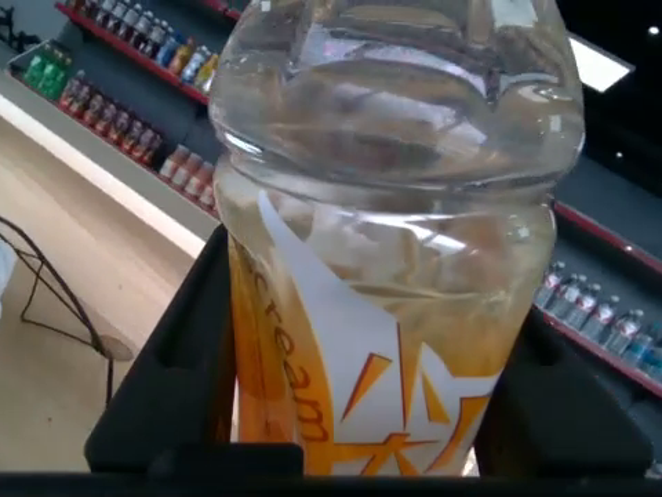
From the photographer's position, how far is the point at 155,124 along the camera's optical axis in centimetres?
187.2

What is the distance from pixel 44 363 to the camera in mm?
416

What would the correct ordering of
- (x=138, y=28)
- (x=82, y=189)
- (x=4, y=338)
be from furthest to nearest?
(x=138, y=28) > (x=82, y=189) > (x=4, y=338)

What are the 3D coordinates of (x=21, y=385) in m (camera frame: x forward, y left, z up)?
(0.377, 0.272, -0.121)

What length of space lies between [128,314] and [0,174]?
0.838 feet

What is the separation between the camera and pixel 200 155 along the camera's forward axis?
6.116 ft

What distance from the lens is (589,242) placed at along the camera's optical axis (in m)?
1.69

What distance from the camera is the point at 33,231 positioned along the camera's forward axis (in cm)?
55.4

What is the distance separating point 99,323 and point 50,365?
0.11 m

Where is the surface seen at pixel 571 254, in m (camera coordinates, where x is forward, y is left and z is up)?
(1.708, -0.896, -0.023)

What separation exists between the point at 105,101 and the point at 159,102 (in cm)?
21.1

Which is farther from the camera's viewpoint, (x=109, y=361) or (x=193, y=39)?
(x=193, y=39)

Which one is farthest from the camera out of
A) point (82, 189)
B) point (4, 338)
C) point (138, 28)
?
point (138, 28)

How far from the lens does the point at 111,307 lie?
1.757 ft

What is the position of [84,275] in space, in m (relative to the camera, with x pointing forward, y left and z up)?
(0.542, 0.307, -0.034)

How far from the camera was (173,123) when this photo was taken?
6.140ft

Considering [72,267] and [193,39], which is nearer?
[72,267]

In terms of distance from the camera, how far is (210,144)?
1872 mm

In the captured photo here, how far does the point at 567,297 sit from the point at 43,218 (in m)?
1.71

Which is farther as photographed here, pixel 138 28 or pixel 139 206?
pixel 138 28

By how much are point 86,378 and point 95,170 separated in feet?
0.69

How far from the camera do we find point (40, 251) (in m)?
0.55

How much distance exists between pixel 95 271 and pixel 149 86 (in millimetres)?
1573
